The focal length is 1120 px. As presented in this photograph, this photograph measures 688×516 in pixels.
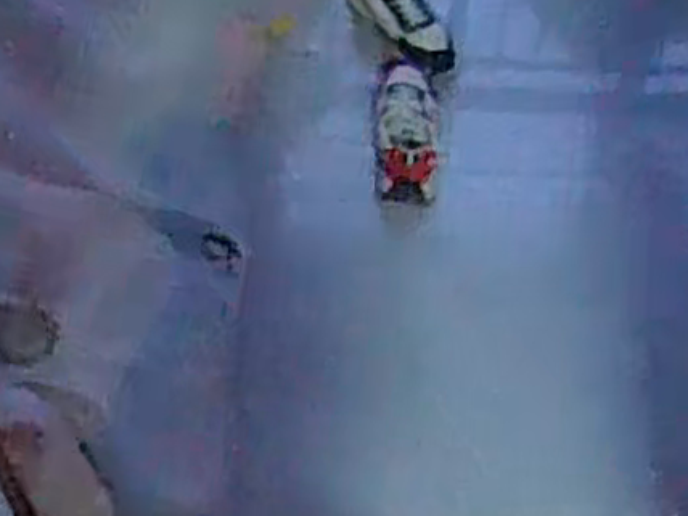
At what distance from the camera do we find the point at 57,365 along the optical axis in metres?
1.002

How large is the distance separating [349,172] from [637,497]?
732 mm

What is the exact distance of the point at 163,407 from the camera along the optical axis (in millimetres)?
1318

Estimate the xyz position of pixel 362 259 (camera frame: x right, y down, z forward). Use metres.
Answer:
(0.032, 0.003, 1.915)

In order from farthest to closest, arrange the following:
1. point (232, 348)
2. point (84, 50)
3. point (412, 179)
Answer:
point (412, 179), point (232, 348), point (84, 50)

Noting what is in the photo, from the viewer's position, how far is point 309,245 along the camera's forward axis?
194.3 centimetres

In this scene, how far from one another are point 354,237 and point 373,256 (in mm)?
70

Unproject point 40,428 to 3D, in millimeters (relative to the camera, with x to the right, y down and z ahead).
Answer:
(-270, 152, 1003)

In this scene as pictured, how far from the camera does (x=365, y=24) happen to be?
1961 millimetres

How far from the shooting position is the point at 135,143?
131.9 centimetres

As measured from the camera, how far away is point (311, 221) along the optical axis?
193.4 centimetres

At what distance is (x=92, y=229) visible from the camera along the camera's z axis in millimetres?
1259

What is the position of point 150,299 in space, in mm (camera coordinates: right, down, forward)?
(-226, 49, 1312)

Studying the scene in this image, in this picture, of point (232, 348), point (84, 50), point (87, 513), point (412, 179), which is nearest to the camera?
point (87, 513)

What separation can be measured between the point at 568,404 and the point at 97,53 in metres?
0.920

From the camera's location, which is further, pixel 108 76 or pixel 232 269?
pixel 232 269

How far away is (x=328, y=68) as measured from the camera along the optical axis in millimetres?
1927

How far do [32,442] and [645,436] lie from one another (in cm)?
95.9

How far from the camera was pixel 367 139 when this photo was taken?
1.949 meters

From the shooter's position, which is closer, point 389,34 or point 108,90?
point 108,90

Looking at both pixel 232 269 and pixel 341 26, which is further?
pixel 341 26

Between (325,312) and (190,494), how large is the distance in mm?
670

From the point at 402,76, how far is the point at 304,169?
0.230 metres
